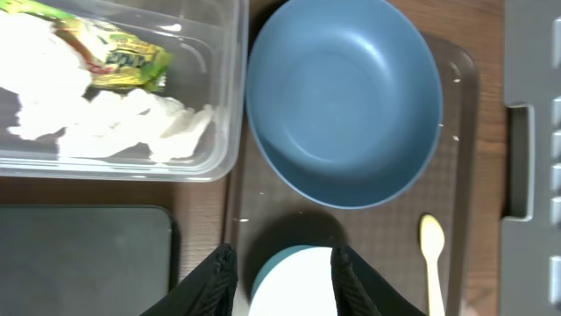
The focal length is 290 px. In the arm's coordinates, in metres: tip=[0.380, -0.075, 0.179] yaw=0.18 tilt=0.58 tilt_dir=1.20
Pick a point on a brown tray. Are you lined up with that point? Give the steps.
Brown tray: pixel (275, 220)
Where the gripper would land: (217, 199)
Offset right in the image ≈ 0.057 m
Offset up in the image ≈ -0.022 m
Image right, in the arm's axes = (cos(yaw), sin(yaw)) = (cos(0.18), sin(0.18)) = (0.984, 0.179)
Image up, in the arm's axes = (-sin(yaw), cos(yaw)) = (-0.179, 0.984)
Move = offset right × image right + offset up × image up = 0.057 × (0.984, 0.179) + (-0.022) × (-0.179, 0.984) = (0.060, -0.011) m
Goal = tip + move = (0.380, -0.075) + (0.060, -0.011) = (0.440, -0.086) m
Distance to move = √(0.060² + (-0.011)²) = 0.061 m
Lined up (within 0.02 m)? 0.061 ≥ 0.02, so no
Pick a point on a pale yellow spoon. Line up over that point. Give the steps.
Pale yellow spoon: pixel (431, 229)
Where the gripper would land: (217, 199)
Offset right in the image ≈ 0.253 m
Offset up in the image ≈ -0.041 m
Image right, in the arm's axes = (cos(yaw), sin(yaw)) = (cos(0.18), sin(0.18)) = (0.984, 0.179)
Image up, in the arm's axes = (-sin(yaw), cos(yaw)) = (-0.179, 0.984)
Move = offset right × image right + offset up × image up = 0.253 × (0.984, 0.179) + (-0.041) × (-0.179, 0.984) = (0.256, 0.005) m
Goal = tip + move = (0.380, -0.075) + (0.256, 0.005) = (0.636, -0.070) m
Distance to move = √(0.256² + 0.005²) = 0.256 m
Already lined up (within 0.02 m)? 0.256 ≥ 0.02, so no
